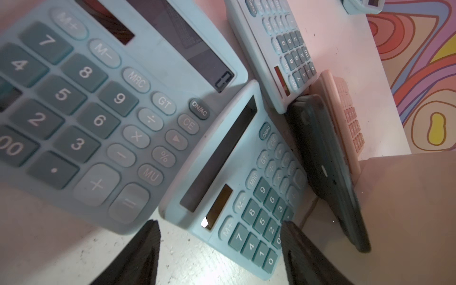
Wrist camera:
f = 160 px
[request] Along the tool's pointing axis, how far past the tip is the bigger blue calculator at pixel 98,98? [cm] Round it.
[reply] 4 cm
[request] In the wrist camera image, does the gripper need to move up or down to point straight at the bigger blue calculator at pixel 98,98?
[reply] up
[request] Determine whether the light blue calculator at pixel 246,197 is within 10 cm of the end-effector fingertips. Answer yes or no.
[reply] yes
[request] what sideways move puts the gripper in line with the bigger blue calculator at pixel 98,98? [cm] Round it.
[reply] left: 8 cm
